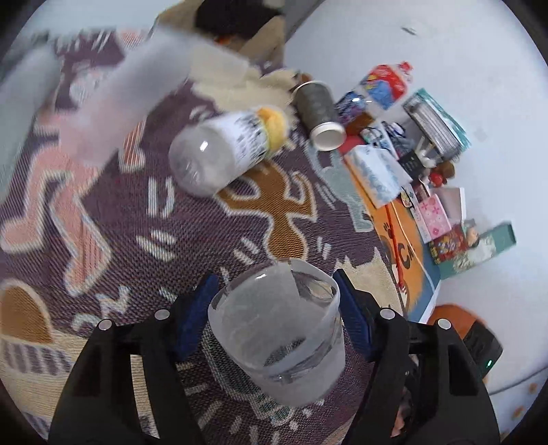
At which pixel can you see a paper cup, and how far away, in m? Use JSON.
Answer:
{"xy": [320, 111], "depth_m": 0.341}

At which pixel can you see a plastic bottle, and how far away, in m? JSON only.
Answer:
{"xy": [223, 150], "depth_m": 0.158}

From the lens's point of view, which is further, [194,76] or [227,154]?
[194,76]

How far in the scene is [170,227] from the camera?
6.29 inches

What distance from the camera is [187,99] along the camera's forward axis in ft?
0.794

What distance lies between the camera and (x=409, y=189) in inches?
25.70

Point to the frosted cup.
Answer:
[277, 328]

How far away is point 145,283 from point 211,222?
0.081 m

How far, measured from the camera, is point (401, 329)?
60 millimetres

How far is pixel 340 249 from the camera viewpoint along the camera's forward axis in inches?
10.73

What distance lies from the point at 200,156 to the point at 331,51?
1398mm

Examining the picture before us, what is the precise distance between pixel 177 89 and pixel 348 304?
12.91 inches

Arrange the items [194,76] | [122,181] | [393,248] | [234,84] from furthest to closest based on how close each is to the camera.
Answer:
[393,248] → [234,84] → [194,76] → [122,181]

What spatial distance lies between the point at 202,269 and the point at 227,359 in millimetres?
77

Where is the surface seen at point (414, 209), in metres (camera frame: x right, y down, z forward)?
(0.478, -0.034, 0.600)

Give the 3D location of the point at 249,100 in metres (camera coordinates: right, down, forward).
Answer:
(-0.043, -0.211, 0.328)

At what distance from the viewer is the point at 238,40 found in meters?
0.594

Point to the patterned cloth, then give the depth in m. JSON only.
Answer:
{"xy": [120, 205], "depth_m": 0.140}

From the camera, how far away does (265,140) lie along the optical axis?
0.644ft

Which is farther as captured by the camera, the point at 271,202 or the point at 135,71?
the point at 271,202

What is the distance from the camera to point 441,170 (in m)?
0.566
